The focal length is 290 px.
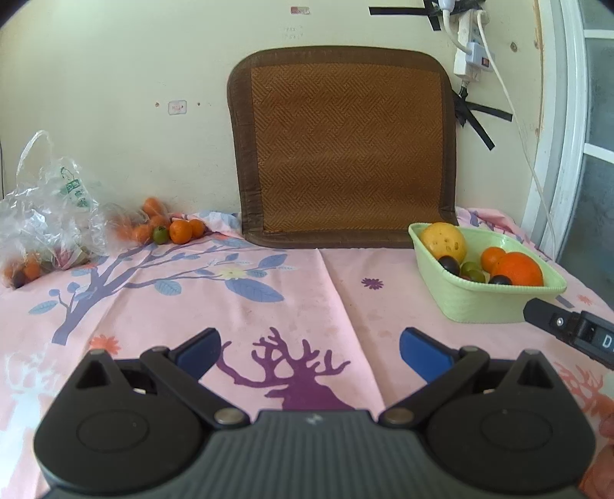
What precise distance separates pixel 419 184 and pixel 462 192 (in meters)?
0.121

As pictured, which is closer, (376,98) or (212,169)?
(376,98)

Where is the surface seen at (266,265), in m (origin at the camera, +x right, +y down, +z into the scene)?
(-0.057, 0.001, 0.348)

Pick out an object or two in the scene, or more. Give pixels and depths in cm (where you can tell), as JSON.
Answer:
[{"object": "yellow fruit", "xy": [444, 240], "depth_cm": 31.2}, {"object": "green fruit", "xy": [160, 234], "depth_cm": 39.1}, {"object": "light green basket", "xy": [476, 303], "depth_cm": 23.0}, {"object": "clear plastic bag", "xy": [46, 215]}, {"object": "brown woven mat", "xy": [342, 150], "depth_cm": 43.3}]

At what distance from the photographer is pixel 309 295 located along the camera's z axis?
0.289 metres

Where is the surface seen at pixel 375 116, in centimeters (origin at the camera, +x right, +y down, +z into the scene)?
(9.9, -23.9, 41.2)

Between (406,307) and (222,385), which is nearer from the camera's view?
(222,385)

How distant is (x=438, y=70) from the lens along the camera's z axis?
37.6 cm

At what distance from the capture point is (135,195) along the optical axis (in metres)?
0.437

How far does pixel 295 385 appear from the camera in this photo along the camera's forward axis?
0.611 ft

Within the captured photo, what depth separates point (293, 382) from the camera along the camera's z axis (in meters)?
0.189

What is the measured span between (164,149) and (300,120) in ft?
0.770

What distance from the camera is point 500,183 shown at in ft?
1.658

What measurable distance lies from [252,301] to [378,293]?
0.433ft

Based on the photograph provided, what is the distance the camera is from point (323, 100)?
1.295 feet

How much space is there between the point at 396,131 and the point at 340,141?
0.097 meters

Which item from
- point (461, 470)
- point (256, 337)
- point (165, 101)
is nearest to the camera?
point (461, 470)

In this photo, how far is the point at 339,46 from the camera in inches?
14.16
